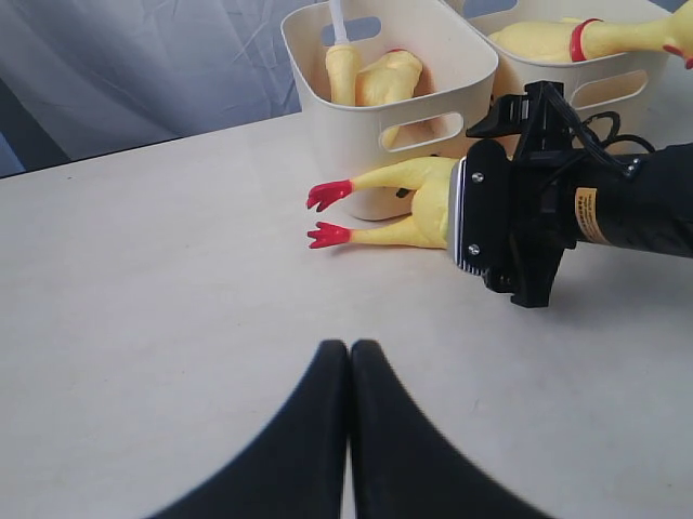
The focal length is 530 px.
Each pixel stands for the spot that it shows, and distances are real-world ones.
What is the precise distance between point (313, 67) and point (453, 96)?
237 mm

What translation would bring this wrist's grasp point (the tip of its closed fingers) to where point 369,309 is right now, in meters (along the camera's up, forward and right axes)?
(-0.035, 0.356, 0.020)

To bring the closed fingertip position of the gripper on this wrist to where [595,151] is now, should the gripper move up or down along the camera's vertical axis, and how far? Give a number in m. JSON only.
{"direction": "up", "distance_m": 0.078}

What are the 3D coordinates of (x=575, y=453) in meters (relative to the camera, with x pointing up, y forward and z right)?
(-0.151, 0.371, 0.159)

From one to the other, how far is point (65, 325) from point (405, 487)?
511mm

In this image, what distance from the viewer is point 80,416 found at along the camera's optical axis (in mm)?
429

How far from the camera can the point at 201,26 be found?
2.558 ft

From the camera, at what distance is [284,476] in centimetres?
6.7

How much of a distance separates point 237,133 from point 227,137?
0.56 inches

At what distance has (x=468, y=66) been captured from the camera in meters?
0.545

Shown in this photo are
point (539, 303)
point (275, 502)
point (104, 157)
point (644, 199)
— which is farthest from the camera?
point (104, 157)

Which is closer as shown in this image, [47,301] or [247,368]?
[247,368]

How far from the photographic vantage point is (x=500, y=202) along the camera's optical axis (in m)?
0.324

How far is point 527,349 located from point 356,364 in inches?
14.43

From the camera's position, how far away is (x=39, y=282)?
54.3 cm

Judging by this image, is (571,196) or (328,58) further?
(328,58)

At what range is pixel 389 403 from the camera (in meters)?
0.088

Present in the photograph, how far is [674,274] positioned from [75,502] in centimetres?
51.2

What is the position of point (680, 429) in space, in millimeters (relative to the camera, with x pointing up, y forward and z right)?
(-136, 376, 234)

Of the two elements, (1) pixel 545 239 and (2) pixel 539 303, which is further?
(2) pixel 539 303

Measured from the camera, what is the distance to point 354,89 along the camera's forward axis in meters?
0.577

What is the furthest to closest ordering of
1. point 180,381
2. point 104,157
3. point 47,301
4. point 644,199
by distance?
1. point 104,157
2. point 47,301
3. point 180,381
4. point 644,199

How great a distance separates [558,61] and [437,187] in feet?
0.595

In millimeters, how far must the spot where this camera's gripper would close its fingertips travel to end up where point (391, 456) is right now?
47

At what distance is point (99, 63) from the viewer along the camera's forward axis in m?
0.848

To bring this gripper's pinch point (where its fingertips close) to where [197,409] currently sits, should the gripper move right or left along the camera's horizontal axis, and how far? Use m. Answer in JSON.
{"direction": "left", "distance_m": 0.118}

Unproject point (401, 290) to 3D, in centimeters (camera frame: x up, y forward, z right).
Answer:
(-5.1, 48.8, 5.1)
